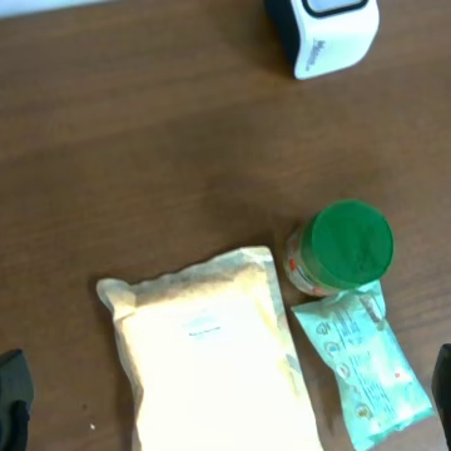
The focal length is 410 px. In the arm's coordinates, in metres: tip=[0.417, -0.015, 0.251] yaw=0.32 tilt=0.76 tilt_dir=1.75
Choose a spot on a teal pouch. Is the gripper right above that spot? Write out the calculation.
Teal pouch: at (386, 402)
Going straight down, the gripper lands at: (193, 355)
Offset right in the picture ~ 0.154 m
Offset up in the picture ~ -0.035 m
Picture right, in the arm's axes = (cos(yaw), sin(yaw)) = (cos(0.32), sin(0.32)) = (0.949, 0.315)
Picture up, in the arm's axes = (-sin(yaw), cos(yaw)) = (-0.315, 0.949)
Move = offset right * picture right + offset up * picture up = 0.154 * (0.949, 0.315) + (-0.035) * (-0.315, 0.949) = (0.157, 0.015) m
New position = tip + move = (0.417, -0.015) + (0.157, 0.015) = (0.574, 0.000) m
Length of the move = sqrt(0.157**2 + 0.015**2) = 0.158 m
Lined up (within 0.02 m)? 0.158 >= 0.02, so no
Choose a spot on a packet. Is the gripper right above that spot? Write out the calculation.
Packet: at (204, 342)
Going straight down, the gripper lands at: (193, 355)
Offset right in the picture ~ 0.009 m
Offset up in the picture ~ 0.010 m
Picture right, in the arm's axes = (cos(yaw), sin(yaw)) = (cos(0.32), sin(0.32)) = (0.949, 0.315)
Picture up, in the arm's axes = (-sin(yaw), cos(yaw)) = (-0.315, 0.949)
Move = offset right * picture right + offset up * picture up = 0.009 * (0.949, 0.315) + 0.010 * (-0.315, 0.949) = (0.005, 0.012) m
New position = tip + move = (0.417, -0.015) + (0.005, 0.012) = (0.422, -0.003) m
Length of the move = sqrt(0.005**2 + 0.012**2) = 0.013 m
Lined up (within 0.02 m)? 0.013 < 0.02, so yes
